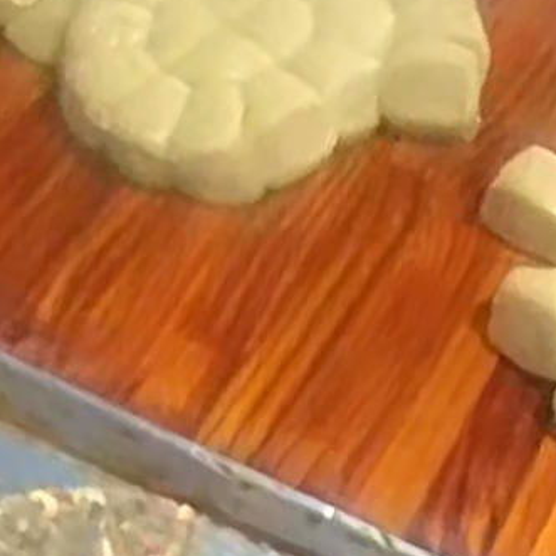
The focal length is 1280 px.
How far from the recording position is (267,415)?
698 mm

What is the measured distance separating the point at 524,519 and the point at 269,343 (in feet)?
0.572

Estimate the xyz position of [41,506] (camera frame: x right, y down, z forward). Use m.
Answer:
(-0.116, 0.112, 0.645)

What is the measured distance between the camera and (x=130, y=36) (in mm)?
802

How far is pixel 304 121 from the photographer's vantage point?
0.778 metres

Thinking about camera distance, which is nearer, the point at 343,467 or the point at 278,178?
the point at 343,467

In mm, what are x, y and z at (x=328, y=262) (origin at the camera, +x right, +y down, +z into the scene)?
(30, -9, 758)

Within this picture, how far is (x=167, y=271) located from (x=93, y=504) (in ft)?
0.544

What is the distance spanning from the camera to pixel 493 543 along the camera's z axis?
0.648 m

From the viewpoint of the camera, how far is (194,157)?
0.766 m

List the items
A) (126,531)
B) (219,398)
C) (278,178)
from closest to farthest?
(126,531) < (219,398) < (278,178)

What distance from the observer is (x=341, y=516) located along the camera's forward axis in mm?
648

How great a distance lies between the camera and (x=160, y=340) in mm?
726

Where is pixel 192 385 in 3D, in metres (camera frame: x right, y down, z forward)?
(-0.046, 0.058, 0.705)

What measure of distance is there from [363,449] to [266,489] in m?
0.059

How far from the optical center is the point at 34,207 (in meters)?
0.800

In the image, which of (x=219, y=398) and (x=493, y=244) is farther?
(x=493, y=244)

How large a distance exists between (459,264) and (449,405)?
99 millimetres

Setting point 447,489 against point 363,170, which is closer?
point 447,489

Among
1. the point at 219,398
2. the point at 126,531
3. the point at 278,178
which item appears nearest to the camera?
the point at 126,531

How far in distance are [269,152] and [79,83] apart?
0.405 feet

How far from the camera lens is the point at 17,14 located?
0.857 metres

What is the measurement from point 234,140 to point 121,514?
0.239 m
